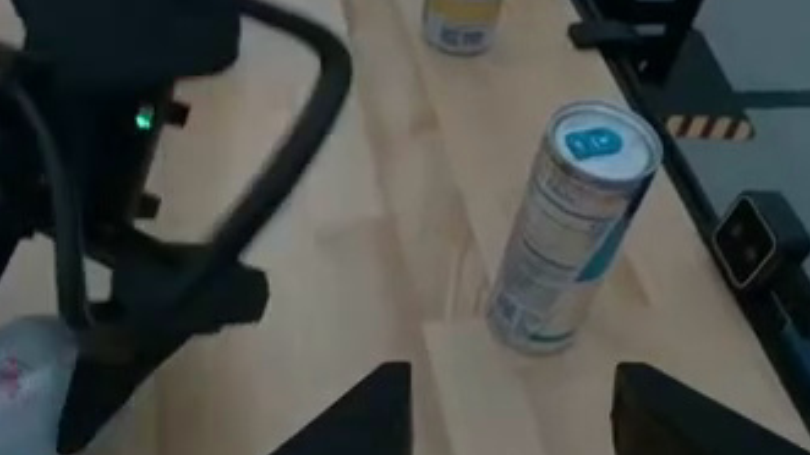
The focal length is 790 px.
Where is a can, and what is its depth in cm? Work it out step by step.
Pixel: (598, 160)
Edge pixels: (522, 206), (617, 251)
Size in pixels = √((617 − 522)² + (251 − 206)²) = 105 px
True size ≈ 4.9 cm
Distance from the camera = focal length × true size / size in pixels = 790 × 4.9 / 105 = 36.9 cm
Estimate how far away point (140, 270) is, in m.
0.277
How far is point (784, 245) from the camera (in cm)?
44.9
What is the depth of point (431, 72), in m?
0.588
